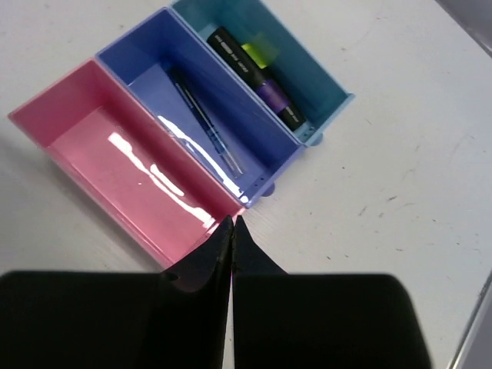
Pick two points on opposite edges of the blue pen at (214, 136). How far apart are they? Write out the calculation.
Actual size ≈ 13.1 cm
Opposite edges: (169, 69), (240, 175)
Apparent size = √((240 − 169)² + (175 − 69)²) = 128 px
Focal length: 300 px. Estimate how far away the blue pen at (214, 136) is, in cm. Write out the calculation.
Distance = focal length × actual size ÷ apparent size = 300 × 13.1 ÷ 128 = 30.7 cm
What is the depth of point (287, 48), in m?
0.29
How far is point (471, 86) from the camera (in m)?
0.42
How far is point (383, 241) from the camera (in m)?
0.35
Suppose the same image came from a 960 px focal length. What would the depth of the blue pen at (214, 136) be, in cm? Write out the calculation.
Distance = focal length × actual size ÷ apparent size = 960 × 13.1 ÷ 128 = 98.2 cm
